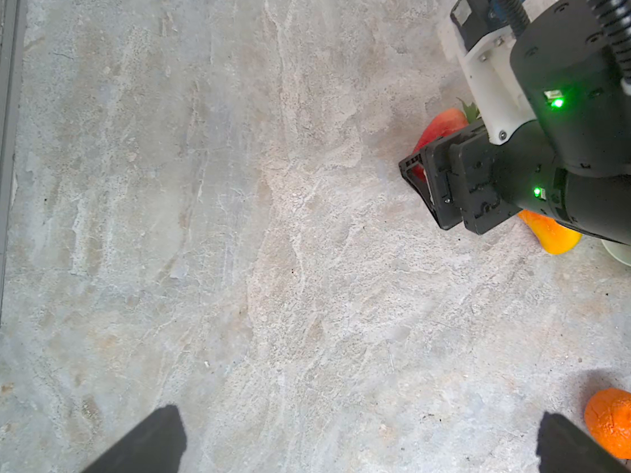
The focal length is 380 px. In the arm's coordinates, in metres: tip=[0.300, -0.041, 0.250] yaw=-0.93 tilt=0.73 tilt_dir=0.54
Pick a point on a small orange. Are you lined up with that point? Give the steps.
Small orange: at (617, 410)
Where the gripper would land if it went straight down: (344, 332)
Offset right in the picture ≈ 0.226 m
Offset up in the picture ≈ -0.059 m
Picture right, in the arm's axes = (cos(yaw), sin(yaw)) = (cos(-0.93), sin(-0.93)) = (0.598, -0.802)
Picture up, in the arm's axes = (-sin(yaw), cos(yaw)) = (0.802, 0.598)
Move = offset right × picture right + offset up × picture up = 0.226 × (0.598, -0.802) + (-0.059) × (0.802, 0.598) = (0.088, -0.217) m
New position = tip + move = (0.300, -0.041) + (0.088, -0.217) = (0.388, -0.258) m
Length of the move = √(0.088² + (-0.217)²) = 0.234 m
Lined up (within 0.02 m)? 0.234 ≥ 0.02, so no
